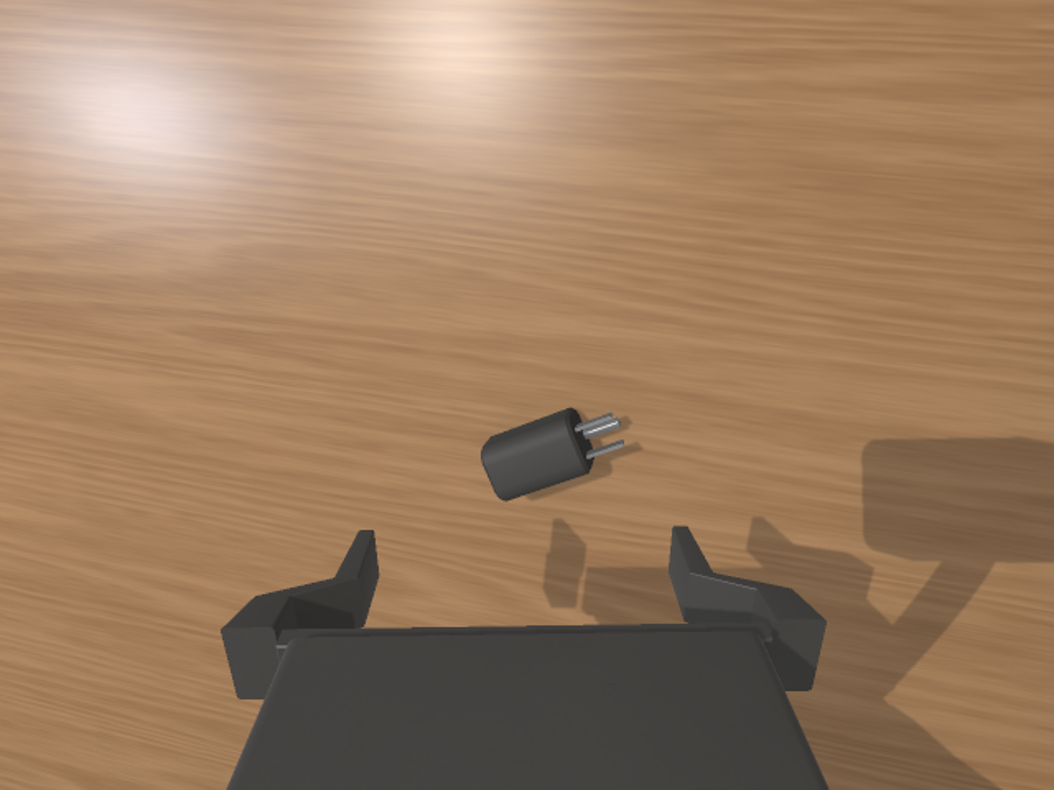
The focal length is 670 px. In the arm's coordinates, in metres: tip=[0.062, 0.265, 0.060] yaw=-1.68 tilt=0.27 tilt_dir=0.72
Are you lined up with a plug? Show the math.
Plug: pixel (544, 453)
Where the gripper would land: (562, 462)
Gap right in the image: about -0.007 m
Gap up in the image: about 0.003 m
Image right, in the arm's axes = (cos(yaw), sin(yaw)) = (cos(-1.68), sin(-1.68)) = (-0.109, -0.994)
Image up, in the arm's axes = (-sin(yaw), cos(yaw)) = (0.994, -0.109)
Move = gap right * image right + gap up * image up = -0.007 * (-0.109, -0.994) + 0.003 * (0.994, -0.109) = (0.004, 0.007) m
New position = tip + move = (0.062, 0.265) + (0.004, 0.007) = (0.066, 0.272) m
Length of the move = sqrt(0.004^2 + 0.007^2) = 0.008 m
Lined up (within 0.02 m)? 0.008 < 0.02, so yes
